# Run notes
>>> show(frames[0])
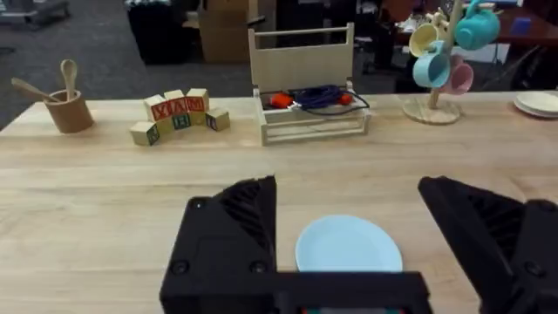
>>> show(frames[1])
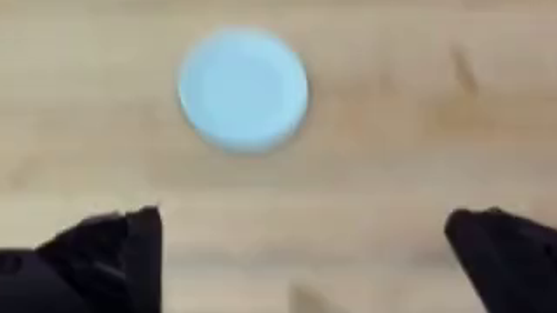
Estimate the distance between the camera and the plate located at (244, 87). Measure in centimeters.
57.8 cm

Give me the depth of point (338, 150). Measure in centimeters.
57.9 cm

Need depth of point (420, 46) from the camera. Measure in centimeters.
62.6 cm

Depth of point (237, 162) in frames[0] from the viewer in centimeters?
49.5 cm

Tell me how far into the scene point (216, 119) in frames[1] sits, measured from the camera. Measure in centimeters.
56.4 cm

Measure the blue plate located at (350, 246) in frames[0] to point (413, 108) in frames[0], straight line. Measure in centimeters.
35.5 cm

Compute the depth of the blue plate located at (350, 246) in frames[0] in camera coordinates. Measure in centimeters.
36.2 cm

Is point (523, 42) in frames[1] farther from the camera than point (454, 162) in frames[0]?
yes

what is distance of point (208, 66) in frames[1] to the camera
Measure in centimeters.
57.8 cm

